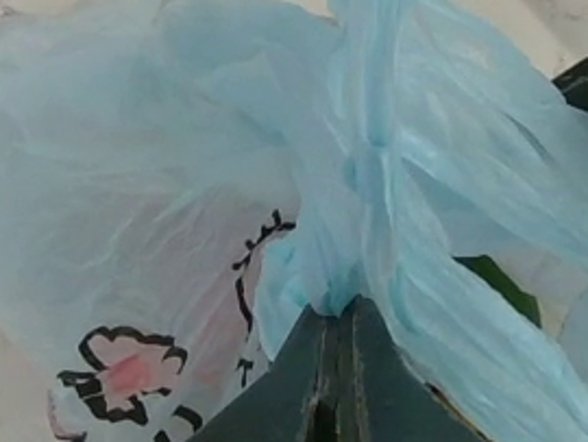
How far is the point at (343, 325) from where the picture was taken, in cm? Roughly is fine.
I'd say 13cm.

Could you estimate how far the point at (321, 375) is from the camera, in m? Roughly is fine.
Roughly 0.11m.

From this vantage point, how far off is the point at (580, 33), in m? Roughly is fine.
The point at (580, 33) sits about 0.51m away.

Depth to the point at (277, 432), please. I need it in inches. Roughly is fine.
Approximately 4in.

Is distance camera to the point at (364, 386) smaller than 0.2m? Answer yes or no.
yes

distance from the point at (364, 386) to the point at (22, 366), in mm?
Best guess: 324mm.

